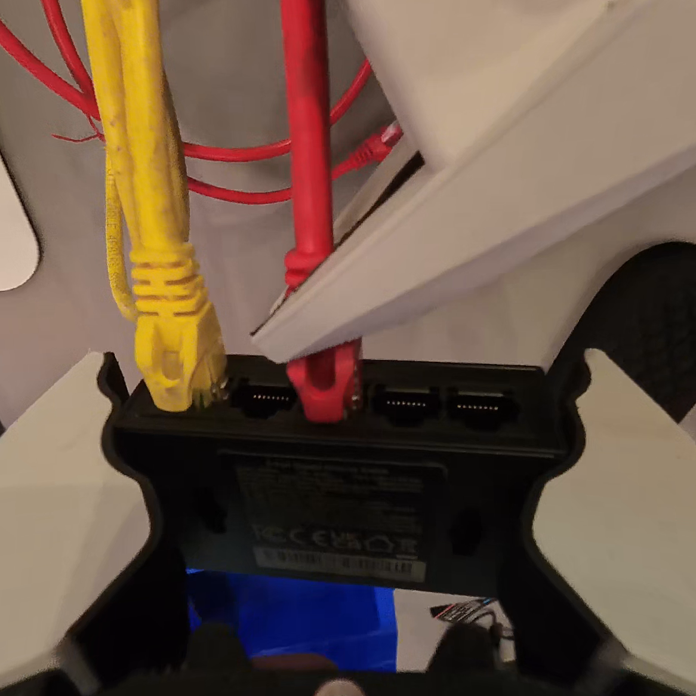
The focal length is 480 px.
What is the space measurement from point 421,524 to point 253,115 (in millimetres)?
237

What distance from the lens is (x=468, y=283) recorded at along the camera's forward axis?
6.4 centimetres

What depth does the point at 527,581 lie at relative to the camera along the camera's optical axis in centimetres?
6.7

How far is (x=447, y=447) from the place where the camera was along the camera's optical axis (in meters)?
0.083

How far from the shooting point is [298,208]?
76mm

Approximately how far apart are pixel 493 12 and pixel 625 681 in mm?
74

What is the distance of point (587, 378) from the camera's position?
106 millimetres

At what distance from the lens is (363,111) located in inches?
10.49

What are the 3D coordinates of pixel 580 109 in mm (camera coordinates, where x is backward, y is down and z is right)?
(-43, -20, 20)

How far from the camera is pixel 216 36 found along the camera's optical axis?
9.54 inches

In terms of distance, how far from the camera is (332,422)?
88mm

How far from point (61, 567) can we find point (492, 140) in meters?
0.076

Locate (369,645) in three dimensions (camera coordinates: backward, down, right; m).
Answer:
(-0.423, 0.274, 0.019)

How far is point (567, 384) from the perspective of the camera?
11.3 centimetres

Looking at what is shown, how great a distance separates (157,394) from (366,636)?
432 millimetres

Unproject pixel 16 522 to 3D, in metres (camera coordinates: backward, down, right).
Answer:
(-0.071, 0.027, -0.051)

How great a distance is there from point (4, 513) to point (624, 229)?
0.355 m
